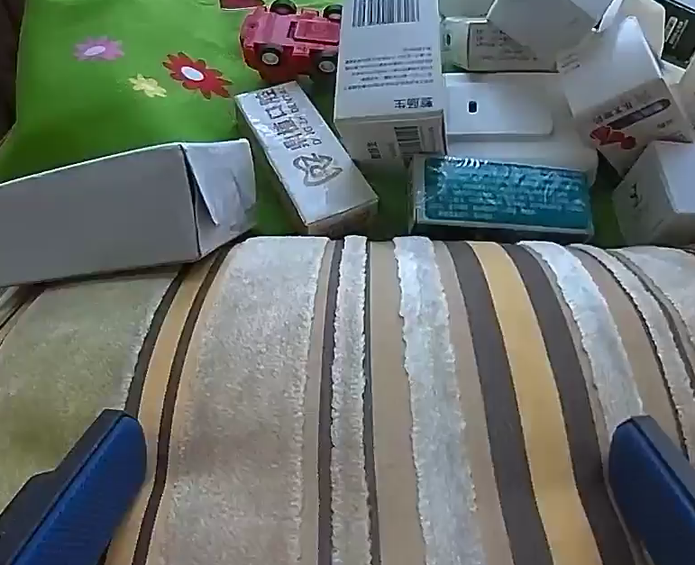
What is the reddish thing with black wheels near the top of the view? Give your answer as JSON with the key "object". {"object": "toy car"}
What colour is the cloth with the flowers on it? The flowery cloth is bright green.
Let me know the depth of the teal box at (498, 195). Use meters. Number only. 0.198
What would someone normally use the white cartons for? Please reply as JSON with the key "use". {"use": "packaging and holding products"}
From where this photo was taken, how far away is the grey carton at (108, 208) (meters)? Number only. 0.155
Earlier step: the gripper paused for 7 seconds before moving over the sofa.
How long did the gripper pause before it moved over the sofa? It paused for 7 seconds.
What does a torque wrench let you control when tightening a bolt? The amount of torque applied
